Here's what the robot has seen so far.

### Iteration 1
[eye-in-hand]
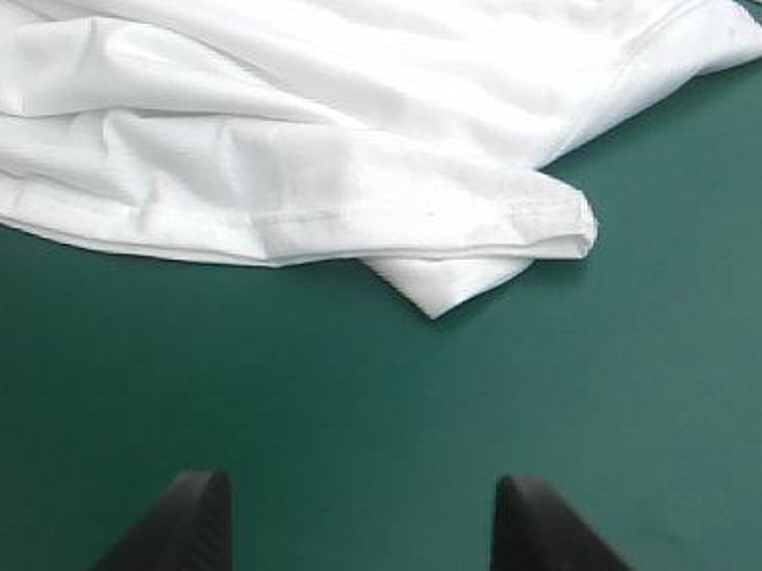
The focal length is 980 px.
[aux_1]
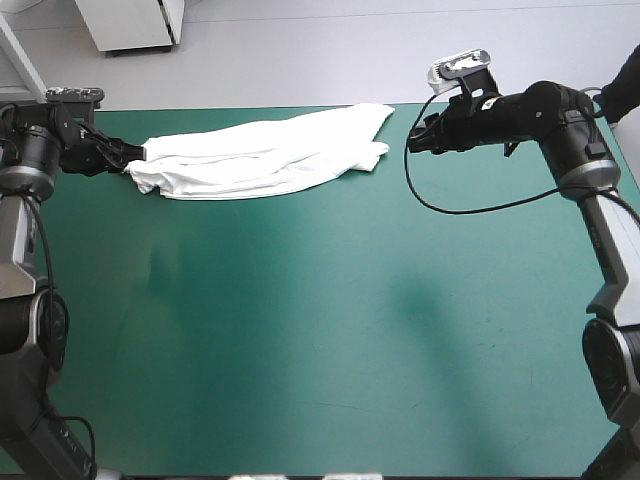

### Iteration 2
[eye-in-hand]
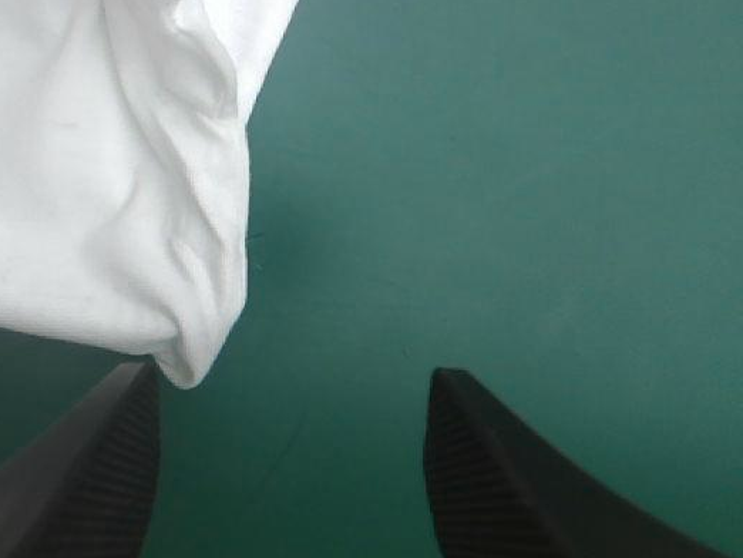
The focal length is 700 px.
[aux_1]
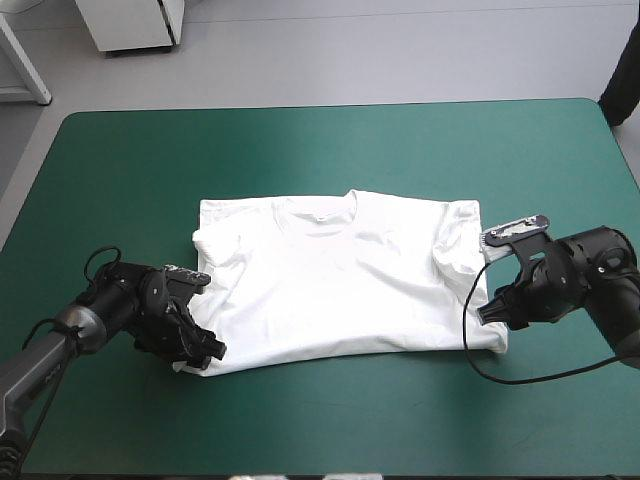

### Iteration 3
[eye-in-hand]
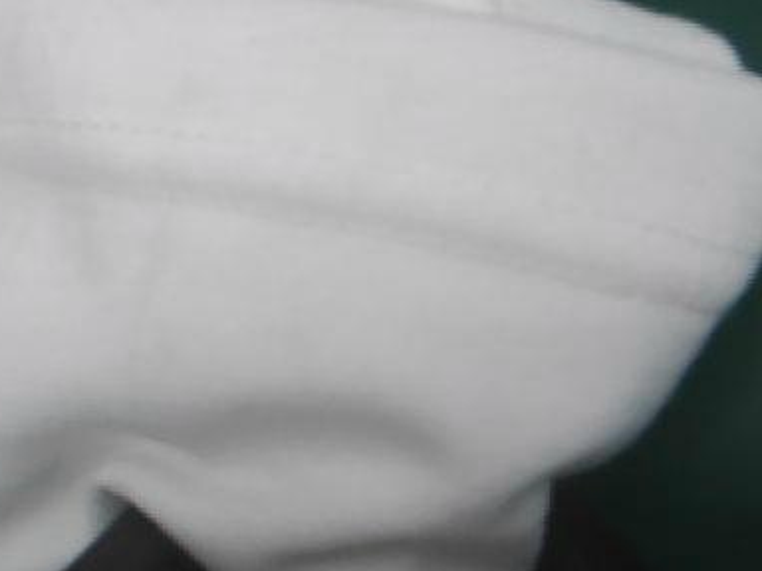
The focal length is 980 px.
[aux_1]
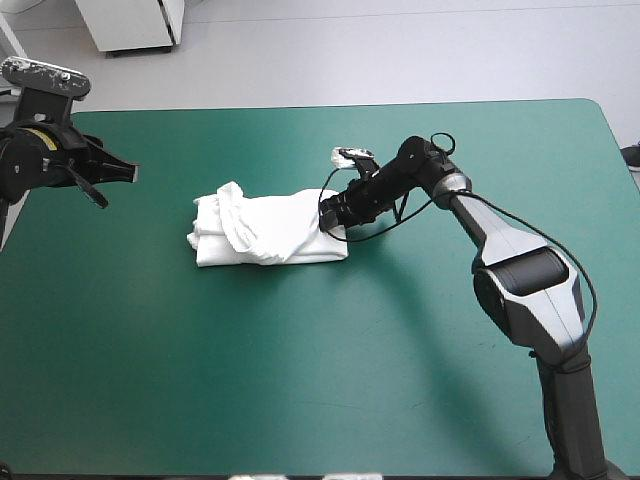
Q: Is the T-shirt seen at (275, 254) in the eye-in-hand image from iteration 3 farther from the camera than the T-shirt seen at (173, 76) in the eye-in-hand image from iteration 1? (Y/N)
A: N
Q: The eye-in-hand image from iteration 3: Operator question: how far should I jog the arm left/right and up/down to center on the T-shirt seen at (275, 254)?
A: left 0.4 inches / up 1.5 inches
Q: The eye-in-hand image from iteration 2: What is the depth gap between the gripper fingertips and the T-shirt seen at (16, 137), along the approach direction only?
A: approximately 3.8 inches
